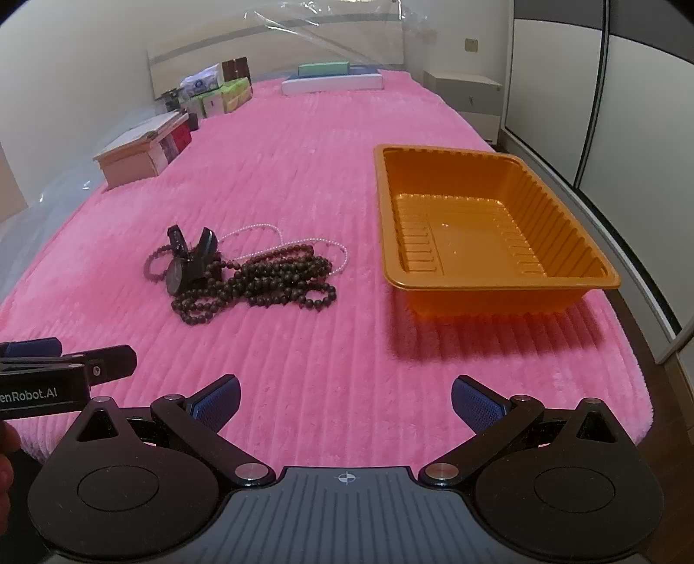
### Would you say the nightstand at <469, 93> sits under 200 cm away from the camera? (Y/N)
Y

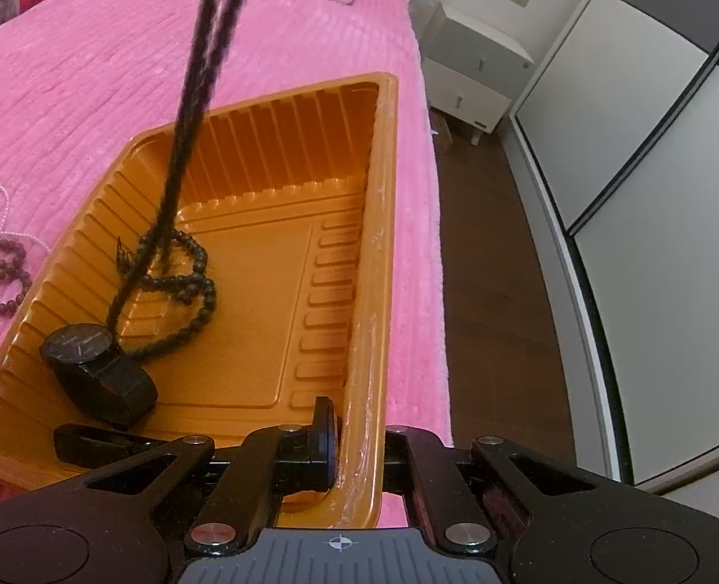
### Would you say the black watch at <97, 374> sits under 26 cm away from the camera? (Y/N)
Y

